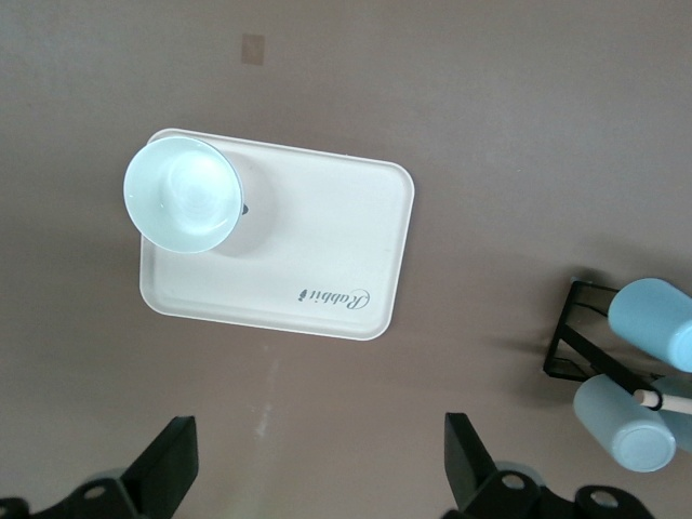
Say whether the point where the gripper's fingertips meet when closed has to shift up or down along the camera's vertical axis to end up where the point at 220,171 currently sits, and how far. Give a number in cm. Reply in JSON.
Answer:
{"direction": "up", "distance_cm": 16.4}

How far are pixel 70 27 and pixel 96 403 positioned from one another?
0.451 meters

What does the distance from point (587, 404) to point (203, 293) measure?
462mm

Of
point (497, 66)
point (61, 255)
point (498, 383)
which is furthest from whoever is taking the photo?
point (498, 383)

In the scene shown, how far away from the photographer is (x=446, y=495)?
605mm

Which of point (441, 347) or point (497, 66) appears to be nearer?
point (497, 66)

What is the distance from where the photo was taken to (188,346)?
534 mm

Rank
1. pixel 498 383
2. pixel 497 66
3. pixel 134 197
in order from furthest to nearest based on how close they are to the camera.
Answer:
1. pixel 498 383
2. pixel 497 66
3. pixel 134 197

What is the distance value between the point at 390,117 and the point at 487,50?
126 mm

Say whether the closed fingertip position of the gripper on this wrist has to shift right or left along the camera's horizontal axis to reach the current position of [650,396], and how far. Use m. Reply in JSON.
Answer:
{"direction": "right", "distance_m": 0.278}

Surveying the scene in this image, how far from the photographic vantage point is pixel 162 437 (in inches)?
5.20

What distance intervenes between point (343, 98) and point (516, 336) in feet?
1.203

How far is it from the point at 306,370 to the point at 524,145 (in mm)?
384

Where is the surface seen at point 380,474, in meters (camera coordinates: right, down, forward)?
(0.044, 0.298, 0.591)

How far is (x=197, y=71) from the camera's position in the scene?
452 mm

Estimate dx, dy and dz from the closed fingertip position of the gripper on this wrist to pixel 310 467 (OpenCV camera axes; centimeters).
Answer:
(-4.4, 22.3, 42.1)

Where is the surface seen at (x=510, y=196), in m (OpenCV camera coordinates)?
(0.192, -0.081, 0.498)

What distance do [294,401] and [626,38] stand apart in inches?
22.92

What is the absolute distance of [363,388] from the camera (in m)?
0.557

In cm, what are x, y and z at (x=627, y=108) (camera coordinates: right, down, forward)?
(31.9, -17.8, 47.5)

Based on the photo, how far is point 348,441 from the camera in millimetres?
577

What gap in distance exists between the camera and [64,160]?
0.472 meters

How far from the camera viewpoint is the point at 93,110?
0.459 meters

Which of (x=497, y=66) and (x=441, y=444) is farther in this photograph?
(x=441, y=444)

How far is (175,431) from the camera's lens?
13.5 centimetres

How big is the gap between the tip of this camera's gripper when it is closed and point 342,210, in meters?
0.354
